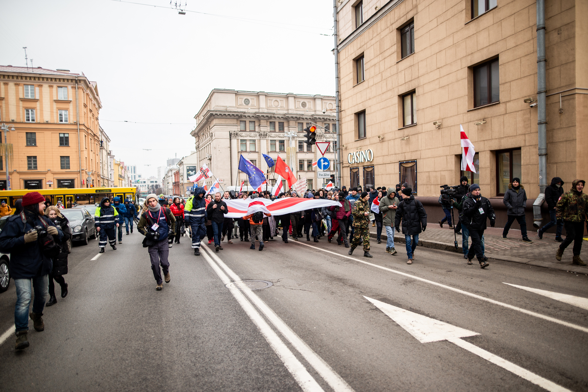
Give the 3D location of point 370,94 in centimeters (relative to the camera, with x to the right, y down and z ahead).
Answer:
(441, -586, 2077)

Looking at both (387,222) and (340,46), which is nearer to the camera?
(387,222)

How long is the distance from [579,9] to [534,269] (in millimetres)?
8401

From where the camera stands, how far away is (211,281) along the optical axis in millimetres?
7312

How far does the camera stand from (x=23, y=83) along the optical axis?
49.1m

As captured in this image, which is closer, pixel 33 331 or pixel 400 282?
pixel 33 331

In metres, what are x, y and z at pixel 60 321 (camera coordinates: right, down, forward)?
(-3.38, 1.82, 5.20)

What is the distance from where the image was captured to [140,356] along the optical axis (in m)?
3.97

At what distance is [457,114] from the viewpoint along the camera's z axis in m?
15.2

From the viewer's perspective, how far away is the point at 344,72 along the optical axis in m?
23.4

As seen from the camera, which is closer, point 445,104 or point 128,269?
point 128,269

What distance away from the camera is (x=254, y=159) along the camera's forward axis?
63.4 meters

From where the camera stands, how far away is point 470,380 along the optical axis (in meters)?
3.29

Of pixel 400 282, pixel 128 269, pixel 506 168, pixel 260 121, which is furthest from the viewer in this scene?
pixel 260 121

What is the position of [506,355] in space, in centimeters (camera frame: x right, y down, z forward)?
(222, 167, 376)

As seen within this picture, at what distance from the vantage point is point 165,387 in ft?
10.9

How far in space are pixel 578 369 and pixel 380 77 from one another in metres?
18.5

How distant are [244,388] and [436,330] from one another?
8.20ft

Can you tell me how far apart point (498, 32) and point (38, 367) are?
16.0 m

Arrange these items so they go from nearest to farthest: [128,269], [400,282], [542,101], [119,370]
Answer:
1. [119,370]
2. [400,282]
3. [128,269]
4. [542,101]

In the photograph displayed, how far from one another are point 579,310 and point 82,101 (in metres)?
63.0

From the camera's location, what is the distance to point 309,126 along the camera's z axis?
59.4 ft

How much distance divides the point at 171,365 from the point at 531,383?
344 centimetres
